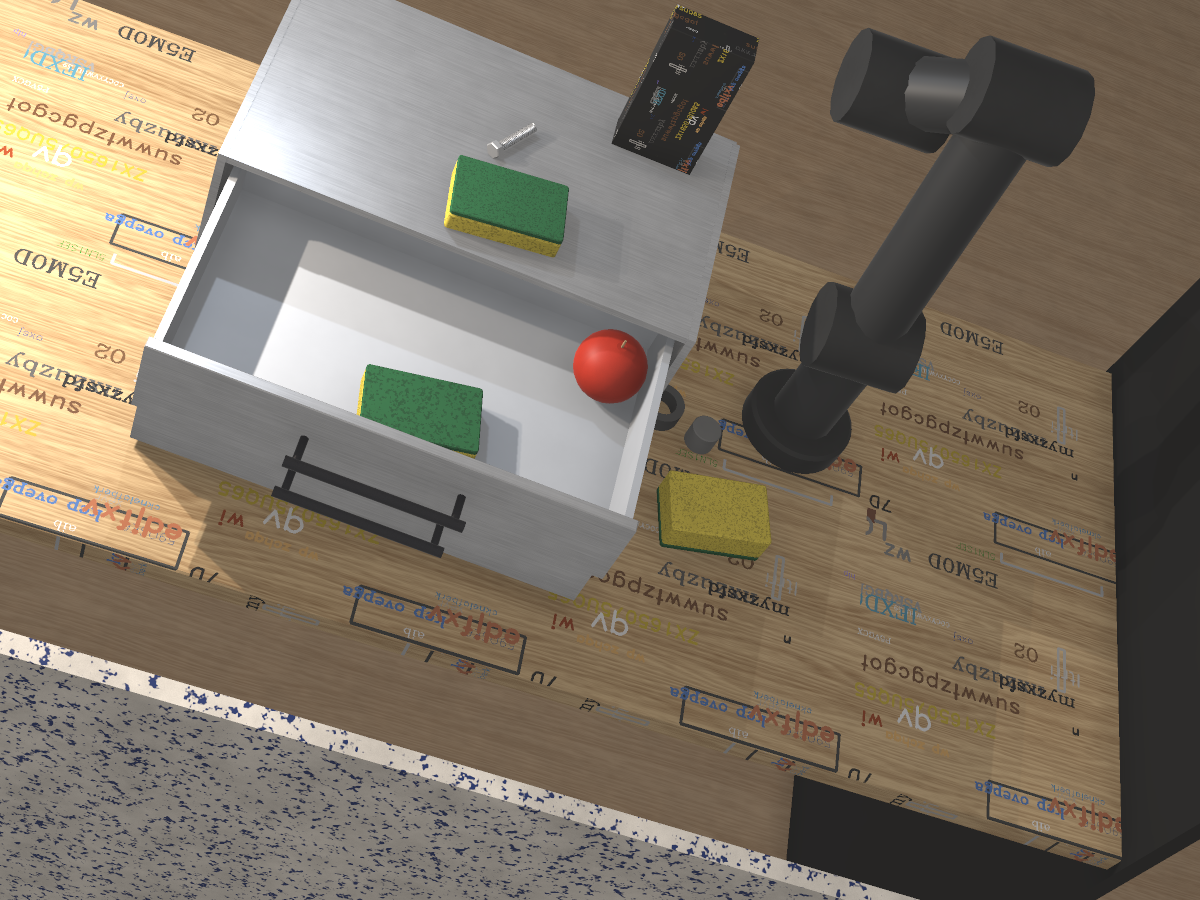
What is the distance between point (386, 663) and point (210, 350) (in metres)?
1.128

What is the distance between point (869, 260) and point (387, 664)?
136.6cm

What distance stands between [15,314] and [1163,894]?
2.118m

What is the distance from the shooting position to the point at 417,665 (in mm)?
2730

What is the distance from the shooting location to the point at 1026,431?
6.985ft

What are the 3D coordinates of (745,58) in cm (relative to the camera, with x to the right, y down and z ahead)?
(13.9, -37.4, 171.6)

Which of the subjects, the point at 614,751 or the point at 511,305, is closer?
the point at 511,305

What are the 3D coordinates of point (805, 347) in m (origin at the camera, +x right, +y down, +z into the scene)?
(0.214, -0.107, 1.873)

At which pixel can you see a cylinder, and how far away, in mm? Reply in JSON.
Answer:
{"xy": [702, 435], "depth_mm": 1924}

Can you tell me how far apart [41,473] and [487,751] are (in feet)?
3.814

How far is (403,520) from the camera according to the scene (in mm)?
1730

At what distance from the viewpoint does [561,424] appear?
1757 mm

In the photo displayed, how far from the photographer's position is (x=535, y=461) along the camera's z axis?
67.84 inches

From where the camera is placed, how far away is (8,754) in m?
1.572

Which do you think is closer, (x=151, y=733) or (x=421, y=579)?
(x=151, y=733)

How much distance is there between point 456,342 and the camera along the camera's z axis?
5.796 feet

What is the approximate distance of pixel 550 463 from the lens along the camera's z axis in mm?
1728

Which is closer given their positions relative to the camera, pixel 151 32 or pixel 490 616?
pixel 490 616

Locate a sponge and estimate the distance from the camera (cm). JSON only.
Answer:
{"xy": [423, 407], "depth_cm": 167.8}
